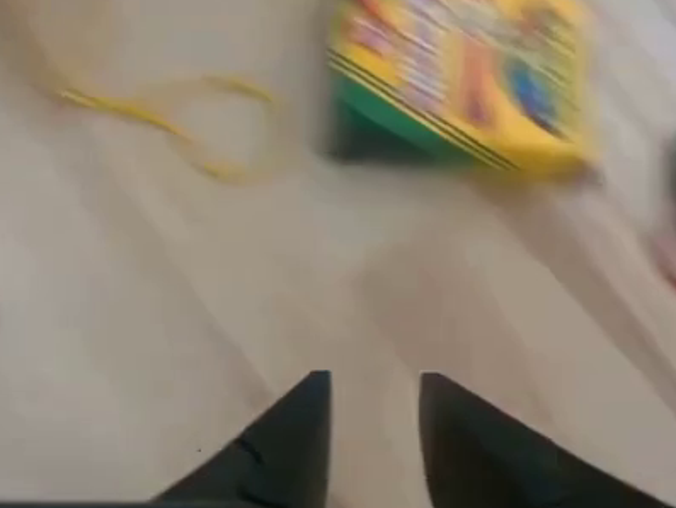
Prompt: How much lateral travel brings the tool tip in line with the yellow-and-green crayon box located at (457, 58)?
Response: Probably 1.4 inches right.

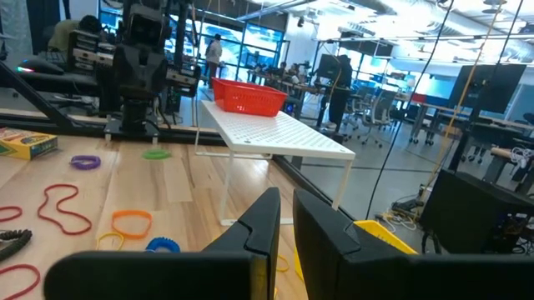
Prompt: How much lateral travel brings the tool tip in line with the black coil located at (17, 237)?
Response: Probably 11.6 inches left.

